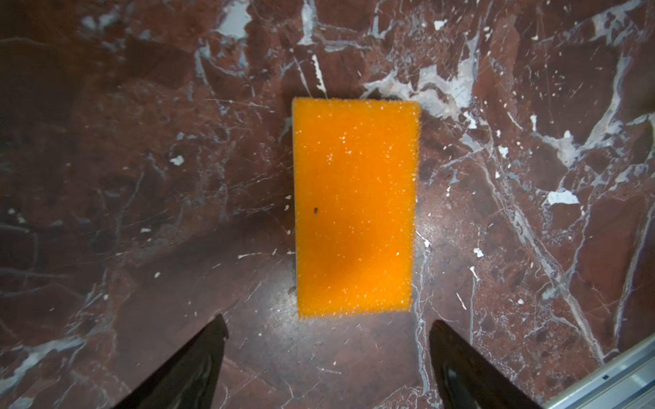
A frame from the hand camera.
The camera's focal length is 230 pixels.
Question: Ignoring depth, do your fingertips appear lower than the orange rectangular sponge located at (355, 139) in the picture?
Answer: Yes.

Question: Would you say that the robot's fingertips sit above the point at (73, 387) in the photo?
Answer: Yes.

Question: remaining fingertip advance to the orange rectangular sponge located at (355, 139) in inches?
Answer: 2.4 inches ahead.

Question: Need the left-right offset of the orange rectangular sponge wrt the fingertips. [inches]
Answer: It's 0.6 inches right.

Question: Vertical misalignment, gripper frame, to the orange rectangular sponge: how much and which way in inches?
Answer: Nudge it 2.4 inches up.

